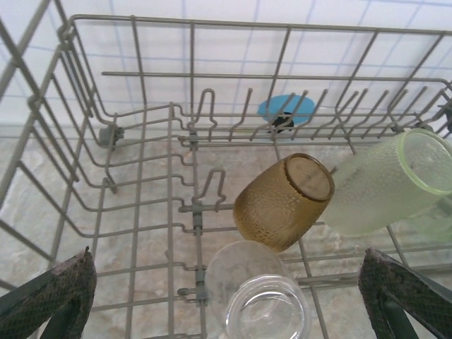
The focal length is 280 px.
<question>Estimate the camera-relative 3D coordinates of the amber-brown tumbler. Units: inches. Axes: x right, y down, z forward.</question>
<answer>(1.7, 1.2, 9.0)</answer>
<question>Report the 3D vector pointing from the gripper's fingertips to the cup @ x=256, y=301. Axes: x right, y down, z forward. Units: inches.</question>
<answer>(0.8, 2.0, 3.2)</answer>
